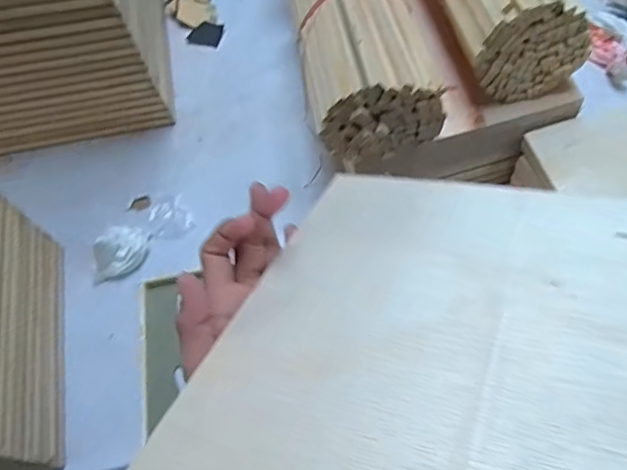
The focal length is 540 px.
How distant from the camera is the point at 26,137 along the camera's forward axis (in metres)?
0.883

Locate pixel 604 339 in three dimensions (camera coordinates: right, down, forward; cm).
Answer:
(15.6, 5.6, 27.1)

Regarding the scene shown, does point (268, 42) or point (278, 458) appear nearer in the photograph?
point (278, 458)

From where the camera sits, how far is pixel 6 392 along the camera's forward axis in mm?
596

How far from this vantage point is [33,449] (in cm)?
61.5

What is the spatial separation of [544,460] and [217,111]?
80.3 centimetres

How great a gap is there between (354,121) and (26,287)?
44.6 cm

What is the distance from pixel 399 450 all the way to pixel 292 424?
0.177ft

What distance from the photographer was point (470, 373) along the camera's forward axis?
0.274 m

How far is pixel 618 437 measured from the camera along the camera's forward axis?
0.227 metres

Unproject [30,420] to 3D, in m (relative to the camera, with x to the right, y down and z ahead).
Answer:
(-0.305, 0.203, 0.621)

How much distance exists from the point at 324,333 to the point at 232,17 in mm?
866

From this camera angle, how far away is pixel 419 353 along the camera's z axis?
29.1 centimetres

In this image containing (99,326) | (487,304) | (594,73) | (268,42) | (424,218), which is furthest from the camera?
(268,42)

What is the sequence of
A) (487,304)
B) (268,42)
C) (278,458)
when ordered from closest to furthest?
(278,458) < (487,304) < (268,42)

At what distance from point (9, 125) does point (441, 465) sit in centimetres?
84.8

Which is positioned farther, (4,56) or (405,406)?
(4,56)

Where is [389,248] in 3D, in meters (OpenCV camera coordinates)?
(0.054, 0.009, 0.363)

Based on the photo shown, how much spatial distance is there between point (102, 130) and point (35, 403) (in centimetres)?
43.3

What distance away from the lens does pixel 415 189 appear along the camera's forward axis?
1.365 feet

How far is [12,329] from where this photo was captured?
640mm

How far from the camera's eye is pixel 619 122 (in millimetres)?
663

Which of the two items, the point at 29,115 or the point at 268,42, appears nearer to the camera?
the point at 29,115
